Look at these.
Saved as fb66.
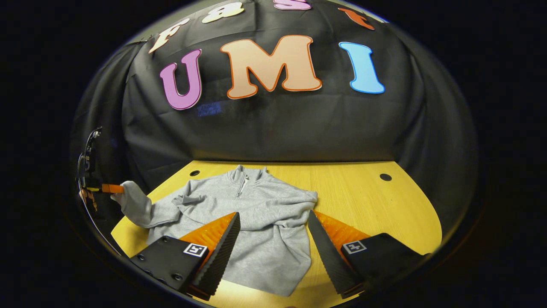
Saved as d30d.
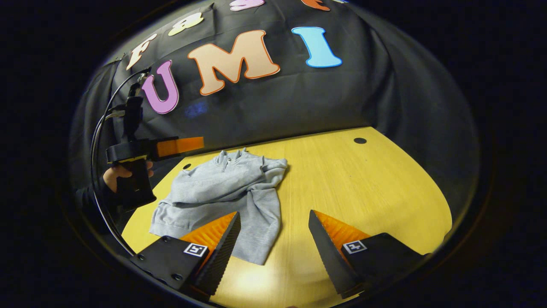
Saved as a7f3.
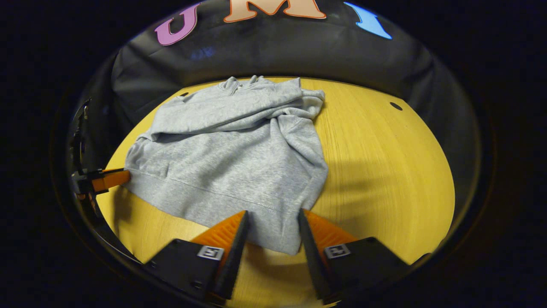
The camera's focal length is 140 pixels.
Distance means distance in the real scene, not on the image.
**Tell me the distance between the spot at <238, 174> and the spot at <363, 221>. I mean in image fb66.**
45.4 centimeters

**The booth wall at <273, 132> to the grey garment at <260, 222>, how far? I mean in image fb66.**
42.0 centimeters

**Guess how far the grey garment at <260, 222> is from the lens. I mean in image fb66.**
27.3 centimeters

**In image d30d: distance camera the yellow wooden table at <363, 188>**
27.9 centimeters

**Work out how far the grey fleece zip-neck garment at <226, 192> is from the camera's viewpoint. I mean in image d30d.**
33.9 centimeters

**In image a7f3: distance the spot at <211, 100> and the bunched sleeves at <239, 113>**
14.6 centimeters

